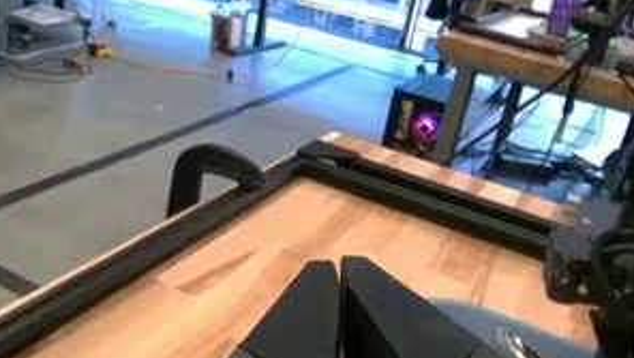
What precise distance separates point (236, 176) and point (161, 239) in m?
0.15

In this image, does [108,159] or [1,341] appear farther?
[108,159]

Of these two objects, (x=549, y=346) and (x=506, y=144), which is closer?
(x=549, y=346)

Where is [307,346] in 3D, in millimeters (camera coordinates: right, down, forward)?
(-1, 18, 75)

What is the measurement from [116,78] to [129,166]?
129.9 centimetres

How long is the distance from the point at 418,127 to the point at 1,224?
1747mm

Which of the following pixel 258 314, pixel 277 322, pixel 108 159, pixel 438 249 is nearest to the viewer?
pixel 277 322

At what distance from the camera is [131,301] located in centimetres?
53.5

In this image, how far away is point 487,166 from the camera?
10.662 feet

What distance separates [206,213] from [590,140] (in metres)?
3.25

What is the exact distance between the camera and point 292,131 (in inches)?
149.83

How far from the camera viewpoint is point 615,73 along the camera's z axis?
6.664 feet

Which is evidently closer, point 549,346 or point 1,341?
point 1,341

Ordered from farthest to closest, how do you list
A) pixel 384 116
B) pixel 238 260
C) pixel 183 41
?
pixel 183 41 > pixel 384 116 > pixel 238 260

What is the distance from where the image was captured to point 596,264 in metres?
0.43

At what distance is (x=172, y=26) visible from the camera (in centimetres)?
537.7

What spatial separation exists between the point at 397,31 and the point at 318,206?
4656 mm

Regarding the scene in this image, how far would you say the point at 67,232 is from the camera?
7.677ft

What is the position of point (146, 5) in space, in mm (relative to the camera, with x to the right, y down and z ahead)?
(-1423, -1441, 5655)

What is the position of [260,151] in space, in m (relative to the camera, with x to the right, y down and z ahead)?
(-0.289, -0.139, 3.443)

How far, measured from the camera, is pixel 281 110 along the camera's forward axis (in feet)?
13.44

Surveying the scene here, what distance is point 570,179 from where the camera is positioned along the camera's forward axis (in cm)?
339.3

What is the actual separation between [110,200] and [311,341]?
8.771 feet
